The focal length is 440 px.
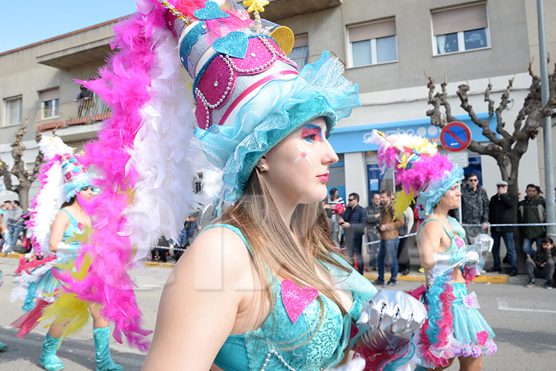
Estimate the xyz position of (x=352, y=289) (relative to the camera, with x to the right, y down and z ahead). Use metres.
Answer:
(0.28, 0.38, 1.65)

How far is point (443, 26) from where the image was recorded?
12.6 metres

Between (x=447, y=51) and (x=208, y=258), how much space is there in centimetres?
1297

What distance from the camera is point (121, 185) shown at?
2.15 m

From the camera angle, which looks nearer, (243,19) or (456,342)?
(243,19)

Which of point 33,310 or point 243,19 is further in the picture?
point 33,310

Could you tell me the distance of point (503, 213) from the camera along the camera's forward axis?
903 centimetres

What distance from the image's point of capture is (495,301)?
7020 mm

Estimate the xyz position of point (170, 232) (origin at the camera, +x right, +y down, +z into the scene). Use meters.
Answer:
(-0.50, 0.22, 2.05)

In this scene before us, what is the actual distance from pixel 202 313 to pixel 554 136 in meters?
12.4

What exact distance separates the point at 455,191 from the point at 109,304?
3.06 meters

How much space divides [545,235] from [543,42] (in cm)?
383

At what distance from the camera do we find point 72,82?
18940 mm

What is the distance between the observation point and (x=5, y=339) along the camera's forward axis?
18.6 ft

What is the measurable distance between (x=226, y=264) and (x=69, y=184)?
4.51 meters

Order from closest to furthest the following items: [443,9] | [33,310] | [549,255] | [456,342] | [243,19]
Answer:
[243,19]
[456,342]
[33,310]
[549,255]
[443,9]

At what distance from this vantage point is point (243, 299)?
1277mm

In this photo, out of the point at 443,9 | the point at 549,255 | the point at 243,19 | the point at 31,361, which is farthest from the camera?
the point at 443,9

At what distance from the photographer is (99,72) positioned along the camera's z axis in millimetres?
2293

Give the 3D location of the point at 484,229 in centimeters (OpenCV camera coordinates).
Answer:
(402, 85, 863)

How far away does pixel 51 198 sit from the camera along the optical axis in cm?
589

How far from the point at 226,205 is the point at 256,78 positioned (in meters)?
0.46

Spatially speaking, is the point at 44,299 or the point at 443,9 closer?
the point at 44,299
